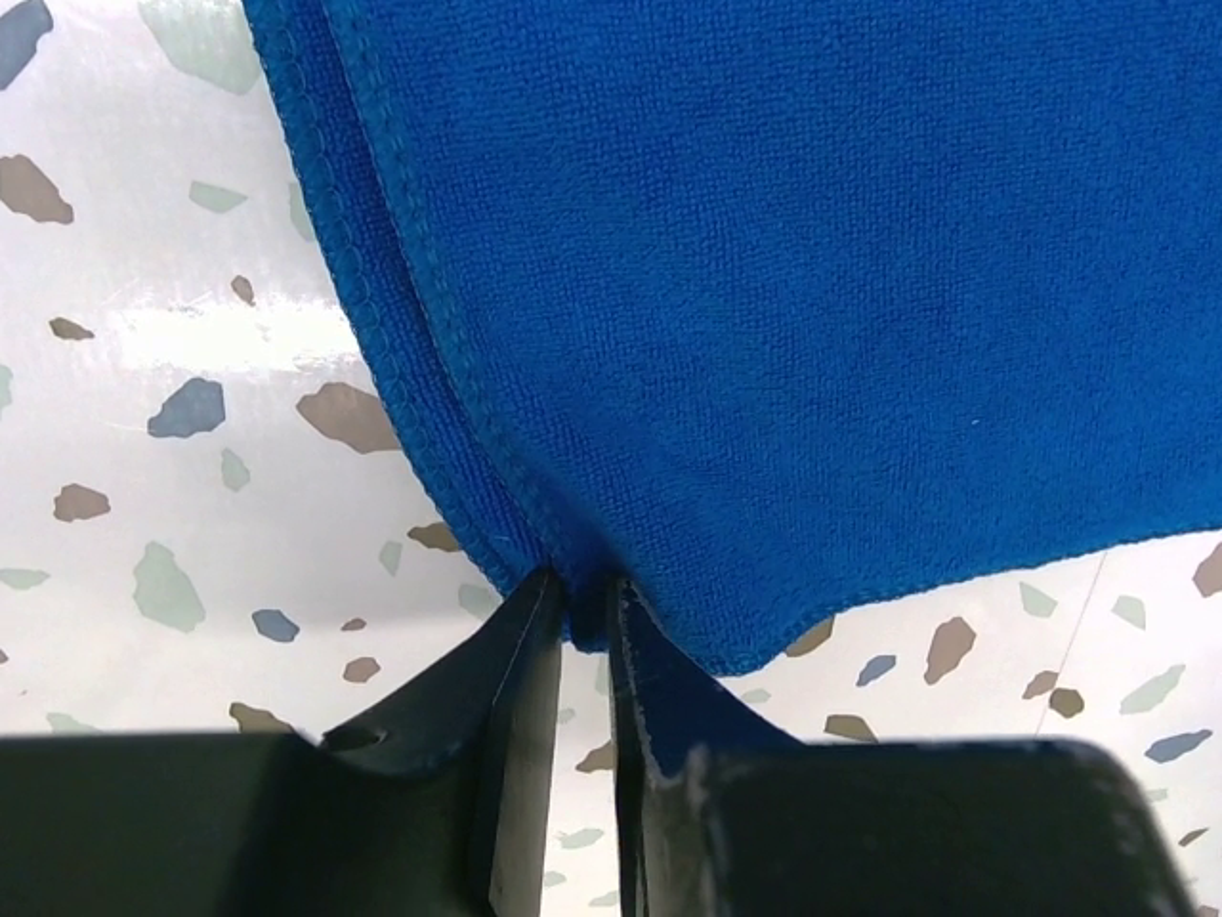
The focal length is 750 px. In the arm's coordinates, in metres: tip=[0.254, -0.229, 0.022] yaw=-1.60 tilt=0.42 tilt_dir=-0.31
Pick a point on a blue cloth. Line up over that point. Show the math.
Blue cloth: pixel (783, 310)
Where the gripper would land: (580, 578)
Error right in the image: about 0.038 m
Error up in the image: about 0.053 m
Image right, in the arm's axes = (cos(yaw), sin(yaw)) = (cos(-1.60), sin(-1.60)) = (-0.029, -1.000)
Image up, in the arm's axes = (-sin(yaw), cos(yaw)) = (1.000, -0.029)
Move = error right * image right + error up * image up = 0.038 * (-0.029, -1.000) + 0.053 * (1.000, -0.029) = (0.052, -0.040) m
Target = tip + move = (0.254, -0.229) + (0.052, -0.040) = (0.306, -0.269) m
Length of the move = sqrt(0.052^2 + (-0.040)^2) = 0.066 m
Lined up to begin with (within 0.02 m)? 0.066 >= 0.02, so no
